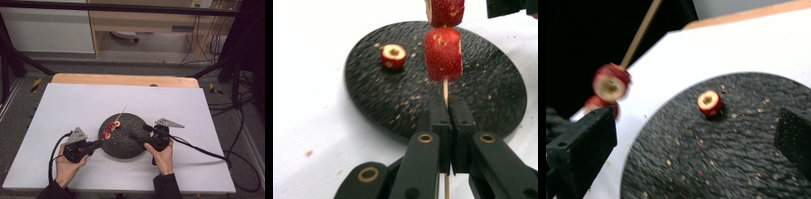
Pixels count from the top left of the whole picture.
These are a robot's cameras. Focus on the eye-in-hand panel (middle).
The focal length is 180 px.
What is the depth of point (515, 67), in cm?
23.4
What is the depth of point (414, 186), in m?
0.05
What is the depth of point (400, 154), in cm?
16.2
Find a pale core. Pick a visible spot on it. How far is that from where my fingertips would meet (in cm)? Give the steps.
Where the fingertips would meet: pixel (442, 111), depth ~ 11.4 cm
Pale core: pixel (393, 56), depth ~ 20.3 cm
Forward = object depth - fingertip depth = 20.3 - 11.4 = 8.9 cm
Right of the fingertips ~ -4.8 cm
Down from the fingertips ~ -5.6 cm
Distance = sqrt(forward**2 + right**2 + down**2) = sqrt(8.9**2 + (-4.8)**2 + (-5.6)**2) = 11.6 cm
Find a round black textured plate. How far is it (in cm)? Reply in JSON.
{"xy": [482, 95], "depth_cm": 20.9}
